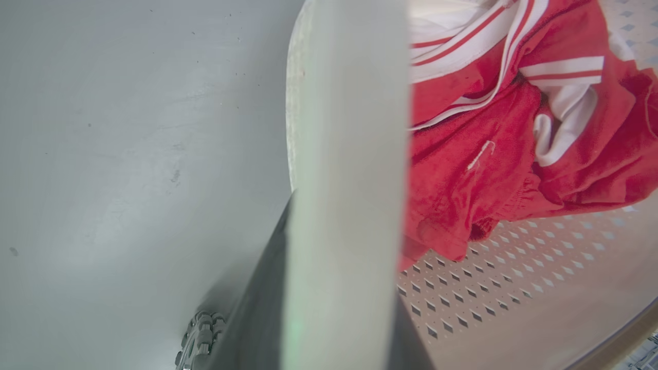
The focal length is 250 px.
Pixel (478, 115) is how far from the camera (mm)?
Pixel (478, 115) sits about 178 mm away.

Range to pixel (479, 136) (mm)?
Maybe 179 mm.

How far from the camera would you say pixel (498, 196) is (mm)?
Maybe 187 mm.

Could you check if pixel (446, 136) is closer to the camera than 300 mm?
Yes.

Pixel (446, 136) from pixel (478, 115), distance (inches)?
About 1.1 in.

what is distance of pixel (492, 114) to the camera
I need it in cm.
17.8 cm or so.

